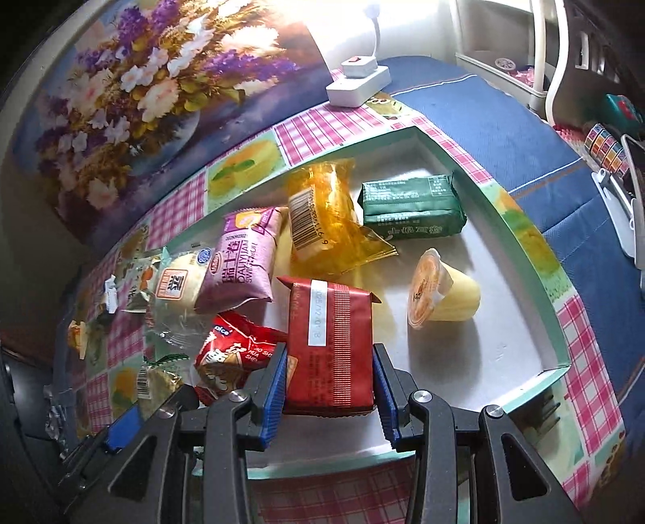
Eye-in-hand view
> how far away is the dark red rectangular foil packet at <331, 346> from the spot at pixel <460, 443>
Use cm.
Approx. 7 cm
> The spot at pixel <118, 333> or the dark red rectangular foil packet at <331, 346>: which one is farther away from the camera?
The spot at pixel <118, 333>
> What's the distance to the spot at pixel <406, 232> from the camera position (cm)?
Approx. 17 cm
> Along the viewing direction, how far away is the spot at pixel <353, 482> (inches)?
Approx. 5 in
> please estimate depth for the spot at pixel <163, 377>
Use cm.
Approx. 13 cm
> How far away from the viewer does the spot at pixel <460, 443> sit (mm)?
Approx. 63 mm
